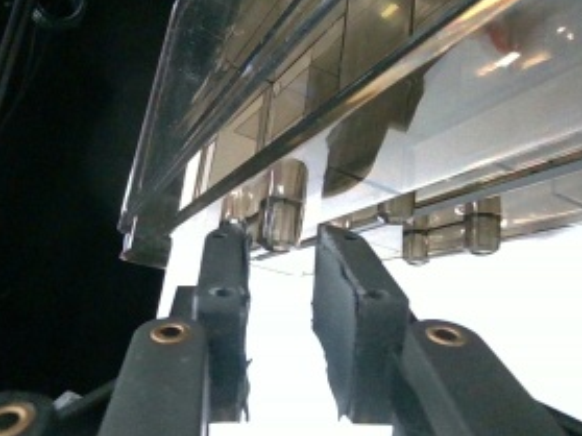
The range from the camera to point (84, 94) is 120.2 cm.
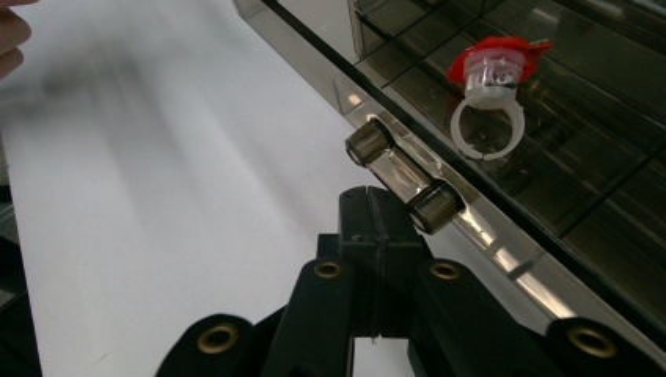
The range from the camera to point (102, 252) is 20.1 cm.
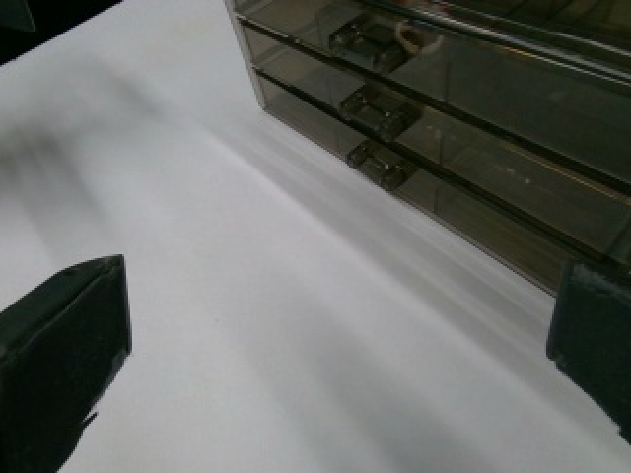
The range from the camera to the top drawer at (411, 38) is 15.8 cm.
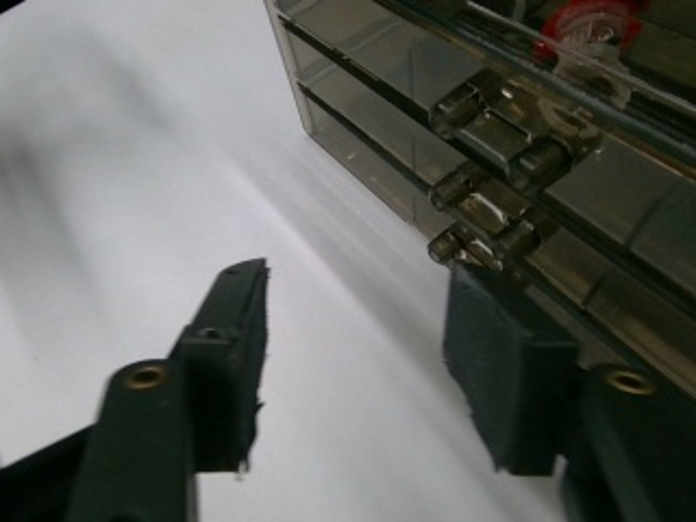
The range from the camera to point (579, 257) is 12.8 cm.
